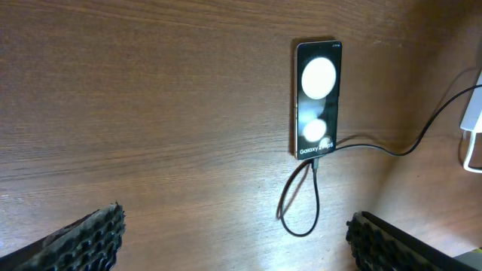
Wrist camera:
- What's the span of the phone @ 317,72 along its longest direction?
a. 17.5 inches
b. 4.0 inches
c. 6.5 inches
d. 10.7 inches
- c
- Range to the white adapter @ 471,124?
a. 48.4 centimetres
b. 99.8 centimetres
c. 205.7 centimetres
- a
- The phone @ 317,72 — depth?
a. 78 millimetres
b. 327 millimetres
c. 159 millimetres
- b
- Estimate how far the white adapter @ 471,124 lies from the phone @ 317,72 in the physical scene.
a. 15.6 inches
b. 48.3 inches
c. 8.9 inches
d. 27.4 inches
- a
